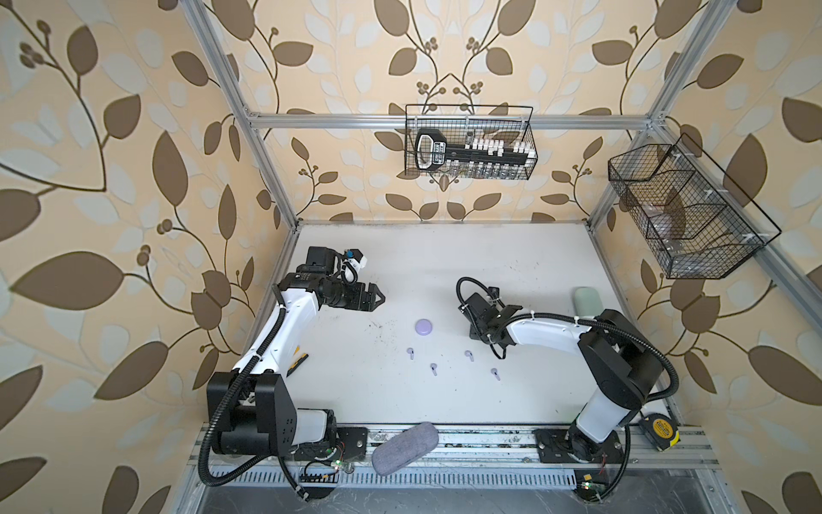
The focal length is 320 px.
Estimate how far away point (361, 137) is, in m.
0.987
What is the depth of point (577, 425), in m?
0.646
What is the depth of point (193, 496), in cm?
69.2
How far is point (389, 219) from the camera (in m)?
1.251
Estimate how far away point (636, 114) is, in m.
0.929
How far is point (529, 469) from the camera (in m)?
0.724
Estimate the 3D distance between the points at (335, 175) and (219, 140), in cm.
35.3
